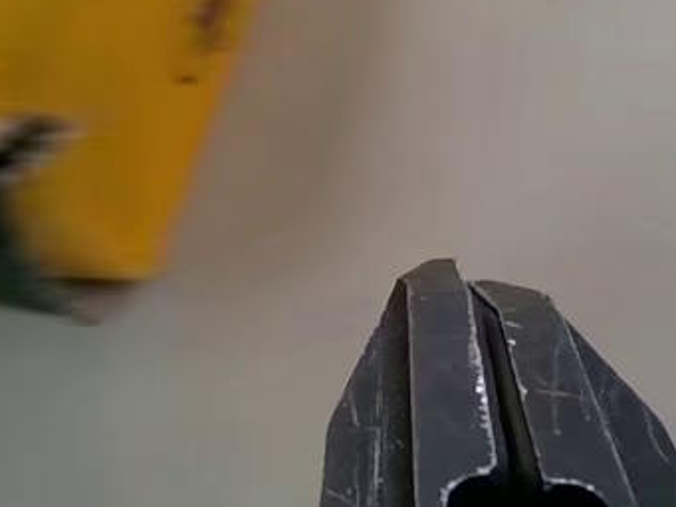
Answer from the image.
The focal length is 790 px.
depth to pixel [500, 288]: 0.084 meters.
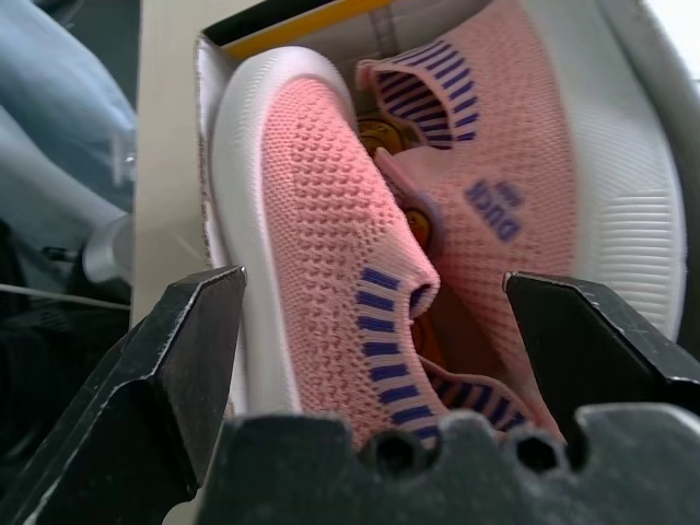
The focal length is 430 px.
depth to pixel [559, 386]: 0.080 meters.
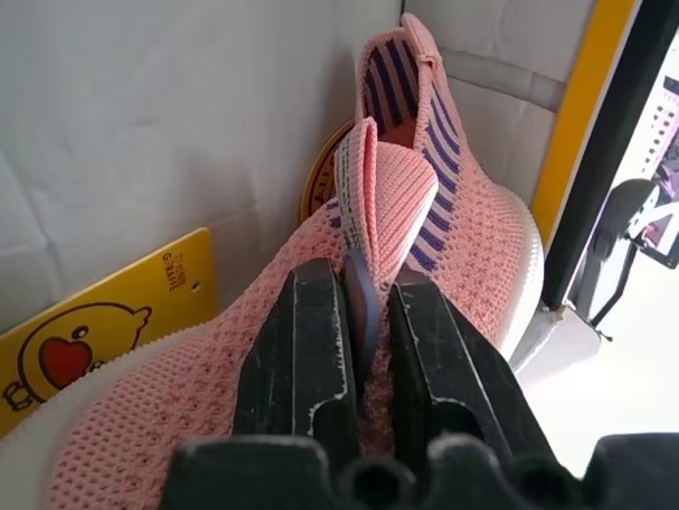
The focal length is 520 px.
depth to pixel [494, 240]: 0.134 meters.
